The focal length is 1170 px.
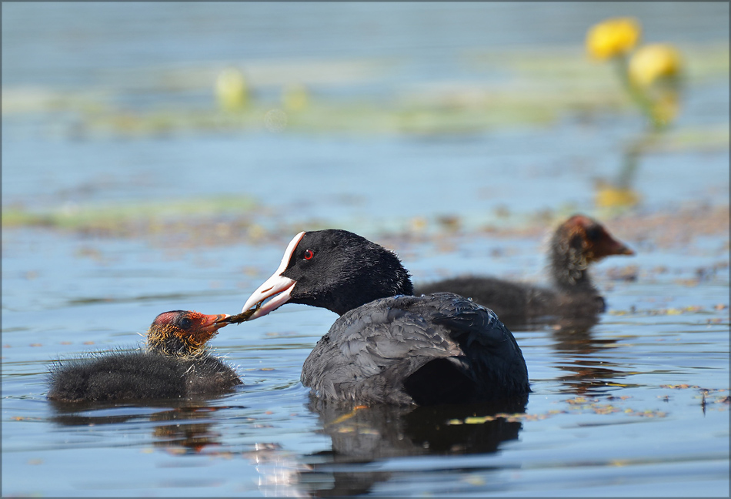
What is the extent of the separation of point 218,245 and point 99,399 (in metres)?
5.08

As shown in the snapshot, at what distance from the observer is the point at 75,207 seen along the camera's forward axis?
12.7 m

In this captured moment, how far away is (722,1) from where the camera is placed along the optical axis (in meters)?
38.8

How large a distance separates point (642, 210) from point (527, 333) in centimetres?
466

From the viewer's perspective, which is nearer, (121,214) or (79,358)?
(79,358)

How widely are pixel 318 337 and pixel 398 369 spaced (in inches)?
96.6

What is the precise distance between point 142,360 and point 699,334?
3.36 metres

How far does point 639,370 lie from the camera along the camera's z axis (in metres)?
6.20

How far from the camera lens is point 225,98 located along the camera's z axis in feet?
66.3

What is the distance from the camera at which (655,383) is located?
5.79 metres

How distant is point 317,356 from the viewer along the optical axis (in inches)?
231

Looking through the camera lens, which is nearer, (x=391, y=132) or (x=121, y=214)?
(x=121, y=214)

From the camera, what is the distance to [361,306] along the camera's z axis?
5754 millimetres

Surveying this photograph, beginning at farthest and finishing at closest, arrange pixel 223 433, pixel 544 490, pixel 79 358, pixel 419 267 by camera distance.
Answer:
1. pixel 419 267
2. pixel 79 358
3. pixel 223 433
4. pixel 544 490

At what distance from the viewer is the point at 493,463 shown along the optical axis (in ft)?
14.8

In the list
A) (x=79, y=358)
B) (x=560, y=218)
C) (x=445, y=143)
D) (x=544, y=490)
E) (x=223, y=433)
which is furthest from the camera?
(x=445, y=143)

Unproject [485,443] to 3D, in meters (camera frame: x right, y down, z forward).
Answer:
(0.50, 0.80, 4.83)

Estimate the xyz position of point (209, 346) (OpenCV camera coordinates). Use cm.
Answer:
(-90, 56, 676)

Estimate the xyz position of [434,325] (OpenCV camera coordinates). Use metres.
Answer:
(0.30, 0.33, 5.11)

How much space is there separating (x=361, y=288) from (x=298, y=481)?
2.07 m

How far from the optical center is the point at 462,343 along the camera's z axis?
16.9ft

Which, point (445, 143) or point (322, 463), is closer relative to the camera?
point (322, 463)

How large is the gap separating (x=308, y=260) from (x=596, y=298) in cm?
289
